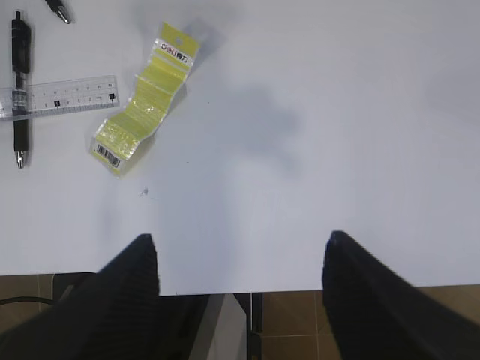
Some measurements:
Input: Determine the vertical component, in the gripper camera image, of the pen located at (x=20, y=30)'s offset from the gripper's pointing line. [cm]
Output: up 4.5
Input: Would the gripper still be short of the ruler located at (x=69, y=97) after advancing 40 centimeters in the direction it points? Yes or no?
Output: no
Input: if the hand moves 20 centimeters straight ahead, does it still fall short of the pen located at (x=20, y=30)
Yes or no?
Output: yes
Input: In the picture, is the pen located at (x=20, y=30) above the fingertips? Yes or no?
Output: yes
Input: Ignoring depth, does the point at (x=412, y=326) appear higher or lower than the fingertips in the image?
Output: lower
